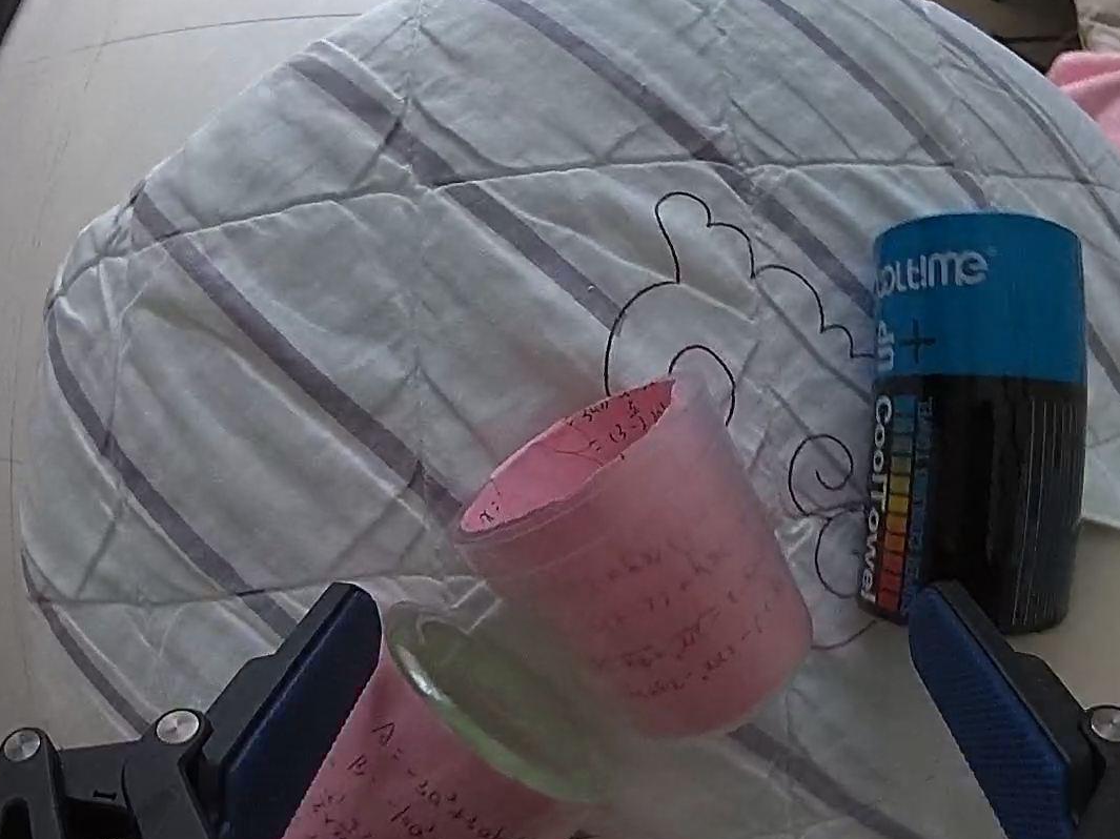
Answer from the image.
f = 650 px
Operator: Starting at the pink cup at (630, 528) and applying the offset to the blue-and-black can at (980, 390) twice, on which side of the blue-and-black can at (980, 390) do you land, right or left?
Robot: right
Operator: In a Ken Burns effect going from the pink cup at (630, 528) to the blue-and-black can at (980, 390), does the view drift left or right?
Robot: right
